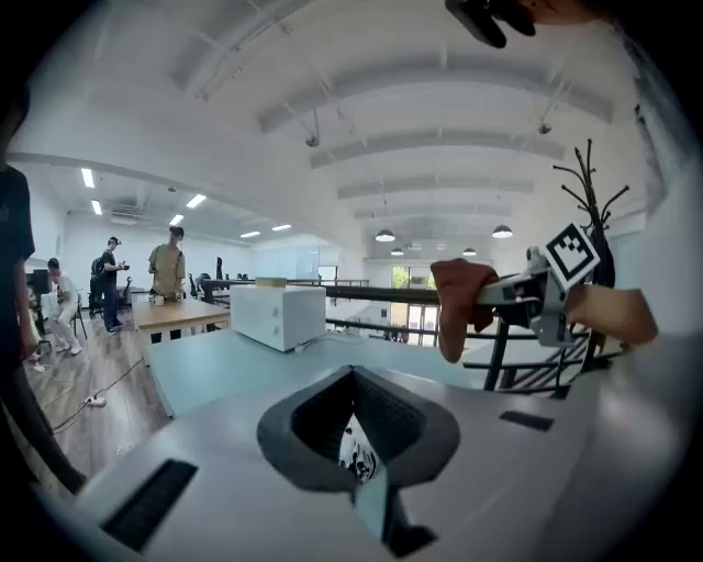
> Range to the cloth near (462, 307)? I need it in cm. Number only.
23.0
> Please compare the spot at pixel (324, 312) and the white box near (275, 312) and say which is nearer to the camera.
white box near (275, 312)
> Say the depth of the spot at pixel (357, 200). I need it in cm. Number only.
476.7
> Depth-wise, the spot at pixel (236, 251) or the spot at pixel (265, 192): which comes first?
spot at pixel (265, 192)
> Would you say the spot at pixel (220, 379) is behind the spot at pixel (249, 285), depth-wise, from the camera's view?
no
> dist the white box near (275, 312) to the cloth near (462, 307)? I need it in cm. Number only.
62.0
